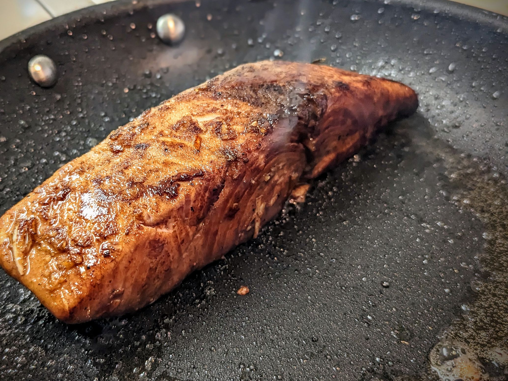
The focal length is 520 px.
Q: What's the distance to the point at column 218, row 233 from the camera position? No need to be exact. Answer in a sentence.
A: The range from the camera to the point at column 218, row 233 is 18 centimetres.
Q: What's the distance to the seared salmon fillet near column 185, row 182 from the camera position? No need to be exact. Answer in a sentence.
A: The range from the camera to the seared salmon fillet near column 185, row 182 is 16 centimetres.
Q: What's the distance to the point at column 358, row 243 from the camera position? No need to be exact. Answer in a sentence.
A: The range from the camera to the point at column 358, row 243 is 19 centimetres.
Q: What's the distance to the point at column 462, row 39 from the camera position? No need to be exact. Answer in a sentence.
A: The range from the camera to the point at column 462, row 39 is 23 centimetres.
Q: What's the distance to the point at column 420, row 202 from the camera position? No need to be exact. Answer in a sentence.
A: The range from the camera to the point at column 420, row 202 is 20 centimetres.
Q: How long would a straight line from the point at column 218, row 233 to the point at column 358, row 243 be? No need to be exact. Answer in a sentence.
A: A straight line from the point at column 218, row 233 to the point at column 358, row 243 would be 5 centimetres long.
